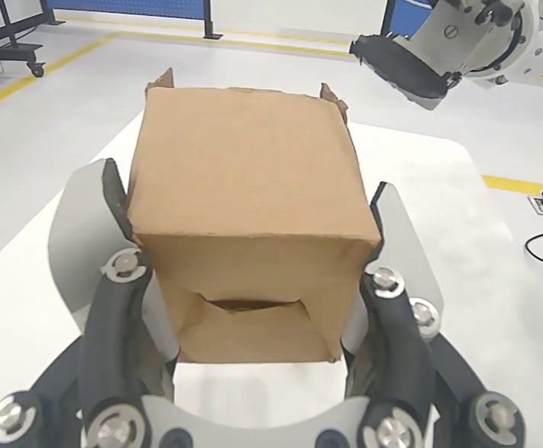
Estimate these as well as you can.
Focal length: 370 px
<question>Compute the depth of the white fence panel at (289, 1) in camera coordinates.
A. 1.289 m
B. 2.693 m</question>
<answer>B.</answer>
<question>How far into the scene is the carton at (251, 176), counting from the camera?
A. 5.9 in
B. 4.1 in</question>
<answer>B.</answer>
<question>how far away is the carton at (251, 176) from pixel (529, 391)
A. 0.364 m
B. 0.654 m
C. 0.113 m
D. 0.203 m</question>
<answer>A.</answer>
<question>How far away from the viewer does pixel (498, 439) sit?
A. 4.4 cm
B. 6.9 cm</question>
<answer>B.</answer>
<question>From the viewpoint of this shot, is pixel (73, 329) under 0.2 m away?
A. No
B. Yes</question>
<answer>A.</answer>
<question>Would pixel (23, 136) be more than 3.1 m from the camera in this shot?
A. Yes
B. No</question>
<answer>B.</answer>
